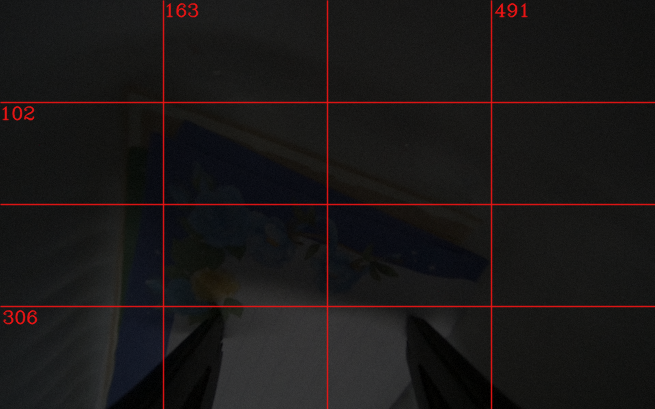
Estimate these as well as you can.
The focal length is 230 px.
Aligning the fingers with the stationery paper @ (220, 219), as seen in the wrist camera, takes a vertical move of 4 cm up.
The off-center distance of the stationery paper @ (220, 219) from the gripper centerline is 4 cm to the left.
